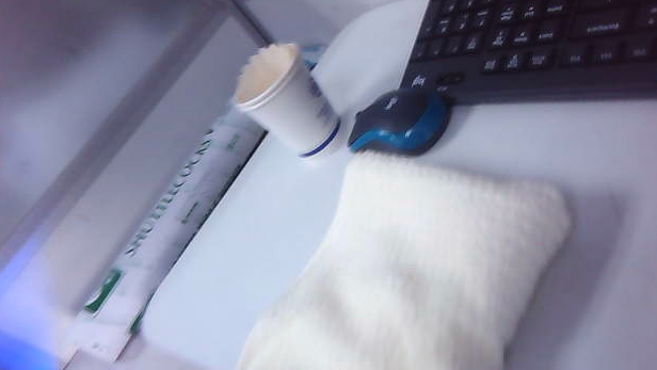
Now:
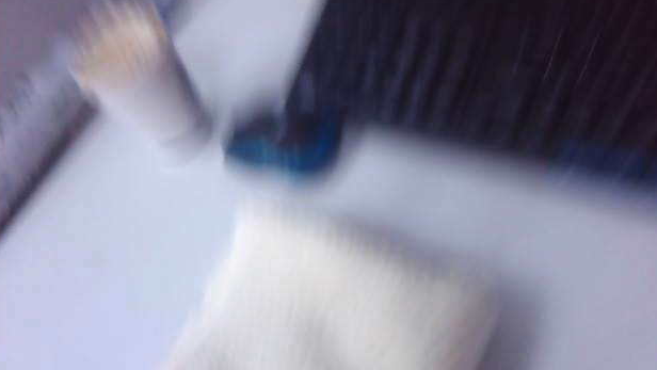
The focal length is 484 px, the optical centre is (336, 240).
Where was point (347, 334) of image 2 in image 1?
[445, 258]
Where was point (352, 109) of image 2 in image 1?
[458, 81]
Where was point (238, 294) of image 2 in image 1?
[355, 245]
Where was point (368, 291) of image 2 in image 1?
[464, 218]
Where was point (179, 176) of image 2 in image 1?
[318, 175]
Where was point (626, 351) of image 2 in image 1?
out of view
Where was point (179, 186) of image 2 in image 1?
[318, 182]
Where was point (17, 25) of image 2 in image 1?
[203, 91]
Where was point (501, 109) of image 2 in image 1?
[600, 40]
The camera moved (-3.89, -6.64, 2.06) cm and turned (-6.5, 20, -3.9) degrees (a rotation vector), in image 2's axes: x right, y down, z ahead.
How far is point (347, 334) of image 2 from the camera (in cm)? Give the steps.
Same point in image 1: (445, 258)
Lens distortion: small
Corrected for the turn = (445, 258) rotated by (6.5, -20, 3.9) degrees = (274, 204)
Shift in y = 204 - 334 = -130 px
Pixels from centre = 204 - 240 = -36 px
Depth = (focal length * move down - pixels from centre * move ahead) / shift = (484 * (-6.64) - (-36) * 2.06) / (-130) = (-3213.76 - (-74.16)) / (-130) = -3139.6 / (-130) = 24.2 cm
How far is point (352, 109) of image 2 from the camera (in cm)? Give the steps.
Same point in image 1: (458, 81)
Lens distortion: small
Corrected for the turn = (458, 81) rotated by (6.5, -20, 3.9) degrees = (300, 26)
Shift in y = 26 - 109 = -83 px
Pixels from centre = 26 - 240 = -214 px
Depth = (focal length * move down - pixels from centre * move ahead) / shift = (484 * (-6.64) - (-214) * 2.06) / (-83) = (-3213.76 - (-440.84)) / (-83) = -2772.92 / (-83) = 33.4 cm
